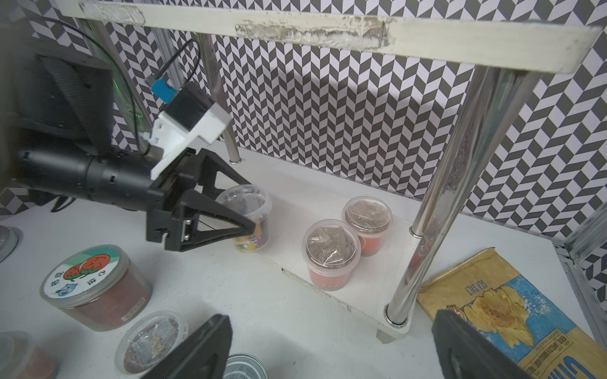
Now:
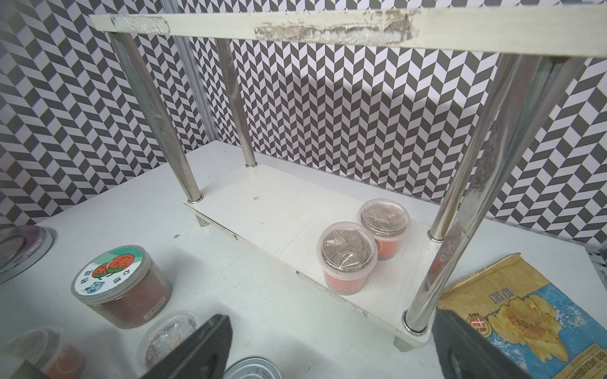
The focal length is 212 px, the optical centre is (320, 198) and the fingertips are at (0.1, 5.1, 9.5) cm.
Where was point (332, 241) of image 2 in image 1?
[317, 238]
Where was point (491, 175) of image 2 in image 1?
[463, 175]
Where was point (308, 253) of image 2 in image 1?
[293, 250]
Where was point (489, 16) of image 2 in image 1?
[458, 29]
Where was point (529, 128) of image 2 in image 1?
[495, 133]
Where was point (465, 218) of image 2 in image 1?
[441, 215]
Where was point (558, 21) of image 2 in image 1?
[518, 38]
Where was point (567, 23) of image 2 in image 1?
[525, 40]
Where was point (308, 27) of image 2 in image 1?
[289, 28]
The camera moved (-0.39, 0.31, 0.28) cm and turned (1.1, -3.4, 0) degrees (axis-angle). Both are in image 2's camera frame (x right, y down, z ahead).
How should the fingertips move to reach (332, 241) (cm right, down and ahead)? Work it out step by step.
Match in image 1: (317, 238)
Lens distortion: small
Corrected for the turn = (317, 238) rotated by (-1.1, 3.4, 0) degrees = (330, 242)
Shift in x = 330 - 332 = -2 px, too small to triangulate
Estimated depth: about 28.3 cm
Right of the camera: about 1.7 cm
Down from the camera: about 5.3 cm
Offset = (right, down, depth) - fingertips = (1.7, 5.3, 28.3) - (0.1, 5.1, 9.5) = (1.6, 0.2, 18.8) cm
Between the fingers? no
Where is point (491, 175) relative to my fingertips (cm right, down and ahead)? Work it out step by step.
Match in image 1: (463, 175)
Lens distortion: small
Corrected for the turn = (463, 175) rotated by (-1.1, 3.4, 0) degrees = (482, 178)
Shift in x = 482 - 491 = -9 px, too small to triangulate
Estimated depth: about 13.1 cm
Right of the camera = (x - centre x) * depth / focal length = (491 - 320) * 13.1 / 212 = 10.6 cm
Down from the camera = (y - centre y) * depth / focal length = (175 - 198) * 13.1 / 212 = -1.4 cm
Offset = (right, down, depth) - fingertips = (10.6, -1.4, 13.1) - (0.1, 5.1, 9.5) = (10.5, -6.5, 3.6) cm
Between the fingers? no
